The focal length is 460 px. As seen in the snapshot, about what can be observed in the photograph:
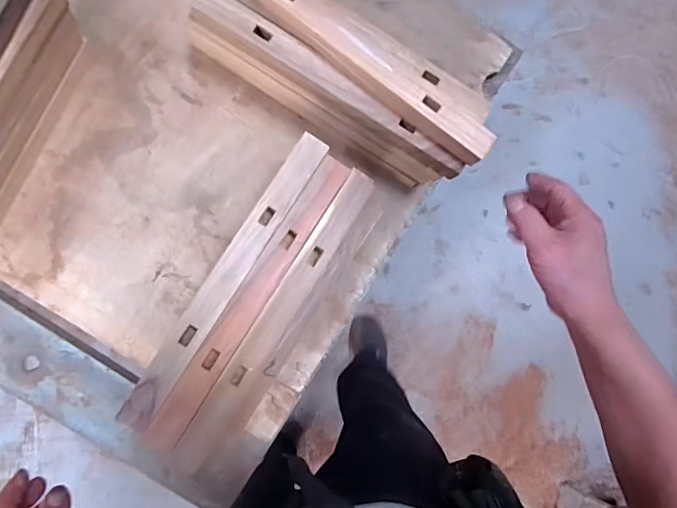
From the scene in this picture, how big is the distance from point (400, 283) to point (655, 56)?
1.10 meters

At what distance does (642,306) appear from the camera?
56.99 inches

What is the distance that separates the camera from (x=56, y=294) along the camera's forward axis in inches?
20.78

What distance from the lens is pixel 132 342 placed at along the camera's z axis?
54.2cm

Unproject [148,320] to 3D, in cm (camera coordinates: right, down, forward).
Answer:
(-22.5, 7.9, 54.8)

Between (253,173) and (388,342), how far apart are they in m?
0.83

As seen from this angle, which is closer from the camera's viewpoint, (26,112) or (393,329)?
(26,112)

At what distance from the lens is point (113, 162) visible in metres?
0.56

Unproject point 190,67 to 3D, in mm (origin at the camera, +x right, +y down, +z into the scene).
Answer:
(-185, -234, 580)

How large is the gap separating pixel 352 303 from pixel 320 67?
283 mm

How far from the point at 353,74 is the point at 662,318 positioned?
1.43m

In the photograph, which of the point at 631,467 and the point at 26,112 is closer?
the point at 631,467

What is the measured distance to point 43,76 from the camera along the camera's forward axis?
479 millimetres

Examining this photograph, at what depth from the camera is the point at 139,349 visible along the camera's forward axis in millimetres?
543

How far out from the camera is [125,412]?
0.42m

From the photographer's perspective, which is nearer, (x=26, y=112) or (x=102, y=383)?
(x=26, y=112)

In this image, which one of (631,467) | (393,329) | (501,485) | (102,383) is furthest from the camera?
(393,329)

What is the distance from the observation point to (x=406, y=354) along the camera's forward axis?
1316 mm

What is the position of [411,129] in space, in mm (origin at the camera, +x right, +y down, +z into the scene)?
(78, -134, 496)

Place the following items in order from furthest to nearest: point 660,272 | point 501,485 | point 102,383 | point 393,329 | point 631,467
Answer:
point 660,272, point 393,329, point 102,383, point 501,485, point 631,467

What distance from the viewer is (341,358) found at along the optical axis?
4.301 feet

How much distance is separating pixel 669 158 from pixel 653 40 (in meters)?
0.38

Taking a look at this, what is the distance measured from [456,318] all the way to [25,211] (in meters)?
1.13
